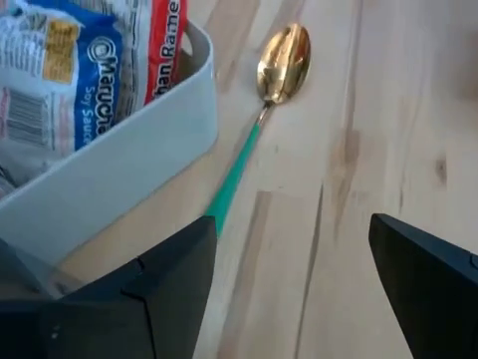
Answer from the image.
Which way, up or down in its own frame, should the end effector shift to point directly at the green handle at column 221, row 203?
down

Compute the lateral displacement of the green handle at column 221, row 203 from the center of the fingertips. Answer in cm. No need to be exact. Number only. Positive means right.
-4

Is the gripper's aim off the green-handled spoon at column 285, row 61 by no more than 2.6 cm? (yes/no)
No

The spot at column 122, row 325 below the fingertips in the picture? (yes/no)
Yes

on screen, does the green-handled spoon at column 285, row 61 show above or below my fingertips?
Above

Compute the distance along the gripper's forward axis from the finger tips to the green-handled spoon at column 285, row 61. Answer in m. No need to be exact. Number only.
0.18

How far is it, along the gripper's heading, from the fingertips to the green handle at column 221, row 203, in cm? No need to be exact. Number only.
11

